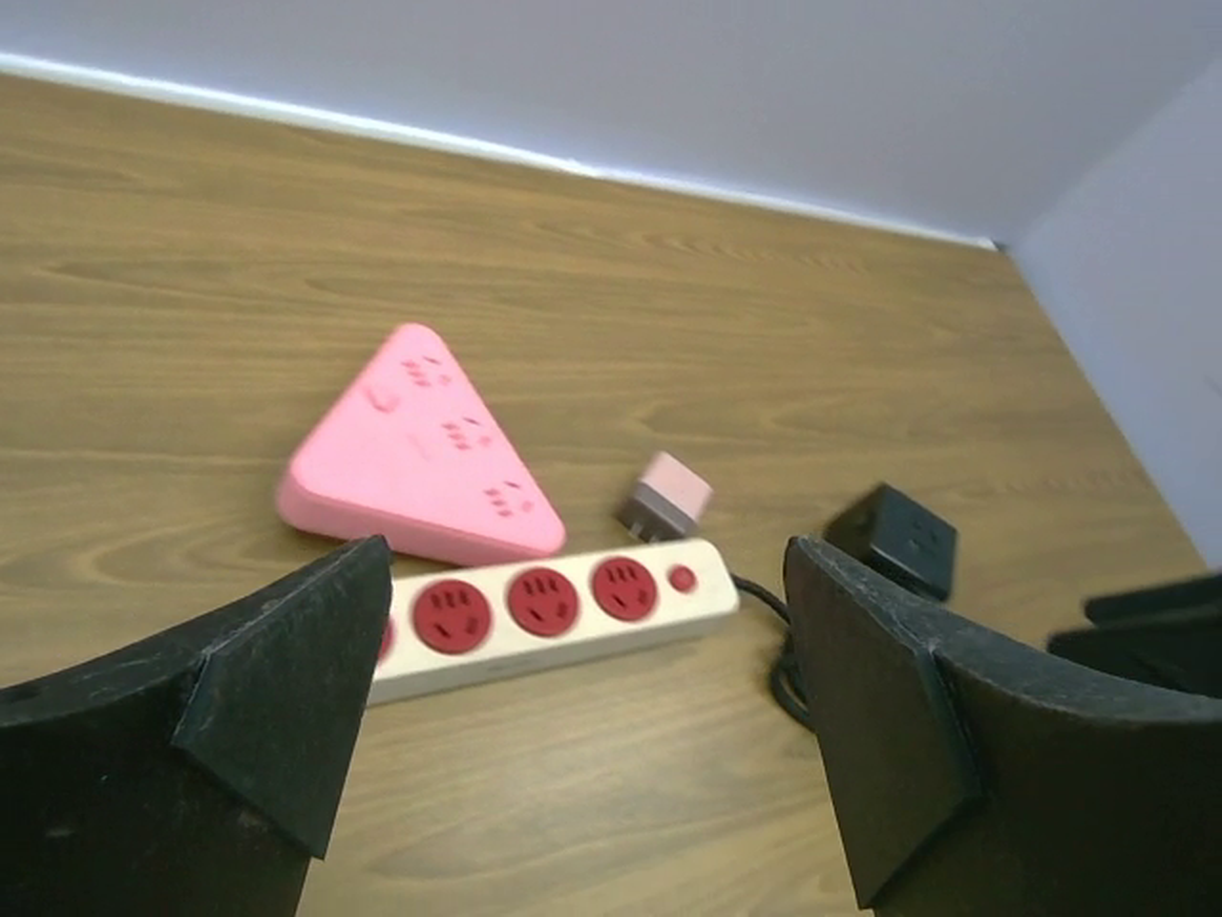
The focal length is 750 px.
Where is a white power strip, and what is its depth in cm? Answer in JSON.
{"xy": [506, 619], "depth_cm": 34.6}
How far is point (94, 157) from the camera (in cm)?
41.8
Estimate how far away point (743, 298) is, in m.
0.597
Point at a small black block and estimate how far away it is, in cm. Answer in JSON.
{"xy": [902, 539], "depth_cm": 43.9}
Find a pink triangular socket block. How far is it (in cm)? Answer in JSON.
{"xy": [409, 463], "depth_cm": 35.5}
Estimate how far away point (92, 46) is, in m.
0.442
